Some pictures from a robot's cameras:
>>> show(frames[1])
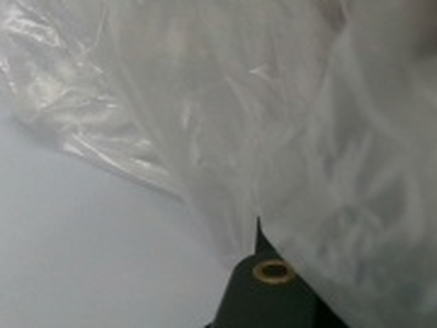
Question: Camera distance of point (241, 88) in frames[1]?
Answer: about 111 mm

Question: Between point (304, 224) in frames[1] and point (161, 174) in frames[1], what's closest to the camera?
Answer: point (304, 224) in frames[1]

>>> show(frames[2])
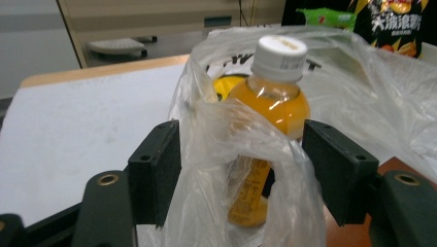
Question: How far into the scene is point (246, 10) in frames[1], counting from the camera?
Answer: about 113 mm

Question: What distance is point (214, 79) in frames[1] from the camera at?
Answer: about 114 mm

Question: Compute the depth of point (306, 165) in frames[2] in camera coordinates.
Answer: about 91 mm

